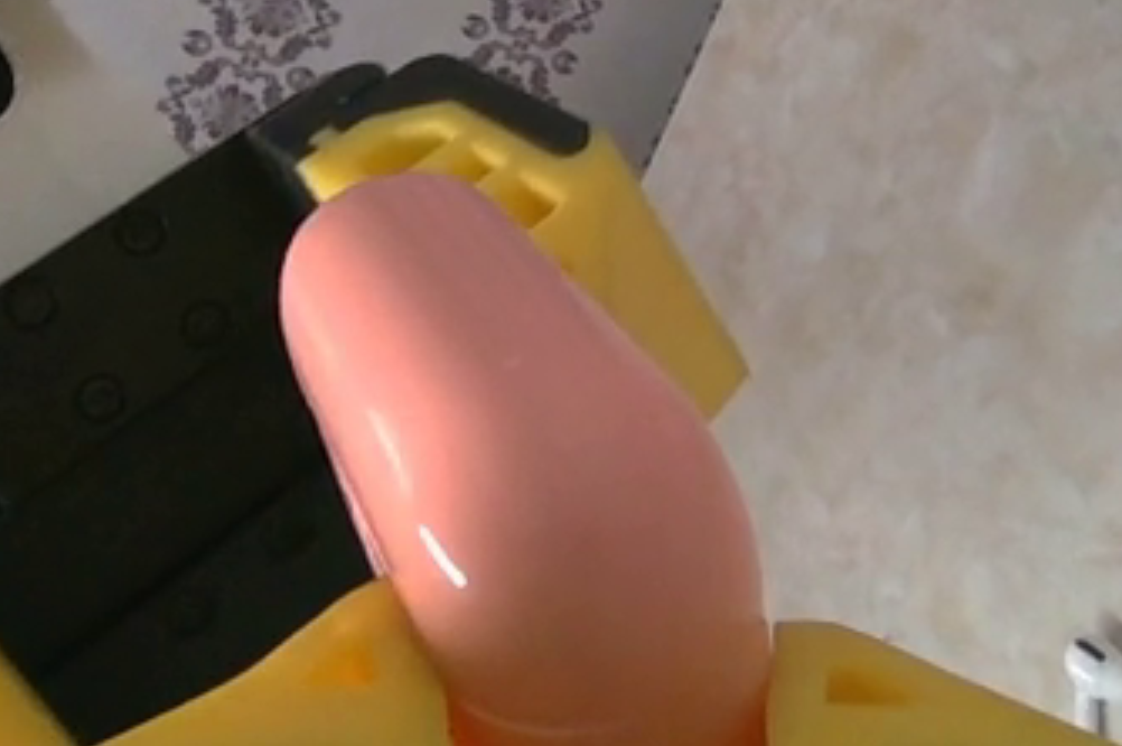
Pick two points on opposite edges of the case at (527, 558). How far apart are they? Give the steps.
True span ≈ 2.1 cm
Edge pixels: (408, 610), (728, 471)
Span in the image = √((728 − 408)² + (610 − 471)²) = 349 px
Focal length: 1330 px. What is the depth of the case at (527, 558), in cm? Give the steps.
Distance = focal length × true span / span in the image = 1330 × 2.1 / 349 = 8.0 cm
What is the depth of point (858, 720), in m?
0.074
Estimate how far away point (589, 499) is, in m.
0.077
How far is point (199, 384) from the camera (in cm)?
17.0
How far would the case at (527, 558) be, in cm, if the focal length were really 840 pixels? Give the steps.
Distance = focal length × true span / span in the image = 840 × 2.1 / 349 = 5.1 cm
